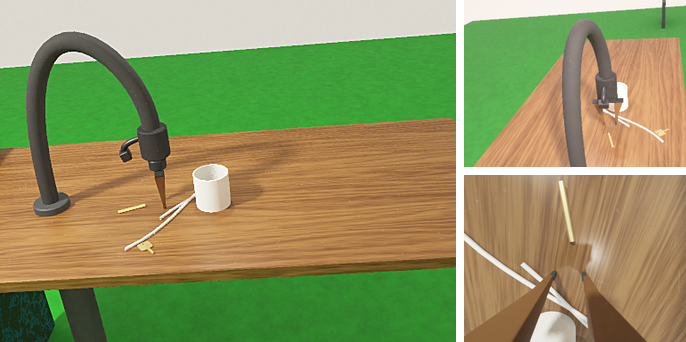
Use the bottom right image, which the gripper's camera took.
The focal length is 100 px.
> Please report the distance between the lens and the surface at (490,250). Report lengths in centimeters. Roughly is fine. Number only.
14
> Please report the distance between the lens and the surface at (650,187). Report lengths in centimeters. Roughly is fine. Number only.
11
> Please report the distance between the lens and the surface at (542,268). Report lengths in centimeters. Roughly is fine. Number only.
14
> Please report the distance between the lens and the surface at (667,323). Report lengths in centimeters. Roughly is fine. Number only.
18
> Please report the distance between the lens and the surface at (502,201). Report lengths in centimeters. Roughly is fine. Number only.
12
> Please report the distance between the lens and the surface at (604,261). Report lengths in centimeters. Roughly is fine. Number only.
14
